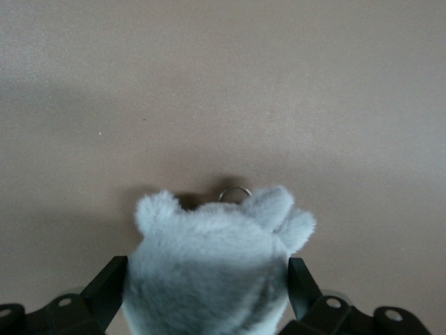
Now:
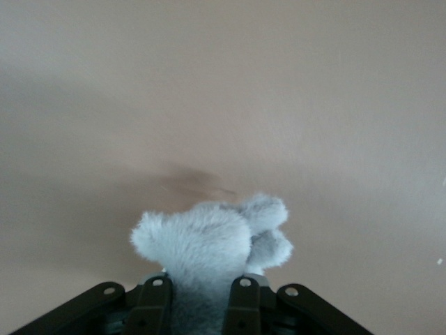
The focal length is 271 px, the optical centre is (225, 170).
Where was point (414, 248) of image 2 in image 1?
[431, 197]
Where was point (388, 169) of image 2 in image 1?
[396, 98]
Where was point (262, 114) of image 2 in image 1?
[228, 25]
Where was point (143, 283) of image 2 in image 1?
on the gripper
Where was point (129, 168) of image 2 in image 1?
[48, 106]
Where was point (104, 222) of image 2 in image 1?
[21, 184]
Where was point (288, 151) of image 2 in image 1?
[267, 77]
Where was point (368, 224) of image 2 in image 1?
[376, 170]
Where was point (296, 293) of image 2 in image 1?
on the gripper
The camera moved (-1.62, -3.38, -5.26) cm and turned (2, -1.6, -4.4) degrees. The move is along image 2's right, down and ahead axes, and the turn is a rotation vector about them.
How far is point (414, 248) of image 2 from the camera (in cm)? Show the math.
Same point in image 1: (431, 197)
Lens distortion: small
Corrected for the turn = (431, 197) rotated by (-2, 1.6, 4.4) degrees = (441, 224)
Disparity in x = 441 - 414 = 27 px
Pixels from centre = 441 - 225 = 216 px
Depth = (focal length * move right - pixels from centre * move ahead) / disparity = (271 * (-1.62) - 216 * (-5.26)) / 27 = (-439.02 - (-1136.16)) / 27 = 697.14 / 27 = 25.8 cm
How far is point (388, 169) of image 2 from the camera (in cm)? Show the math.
Same point in image 1: (396, 98)
Lens distortion: small
Corrected for the turn = (396, 98) rotated by (-2, 1.6, 4.4) degrees = (410, 121)
Disparity in y = 121 - 169 = -48 px
Pixels from centre = 121 - 170 = -49 px
Depth = (focal length * move down - pixels from centre * move ahead) / disparity = (271 * (-3.38) - (-49) * (-5.26)) / (-48) = (-915.98 - 257.74) / (-48) = -1173.72 / (-48) = 24.5 cm
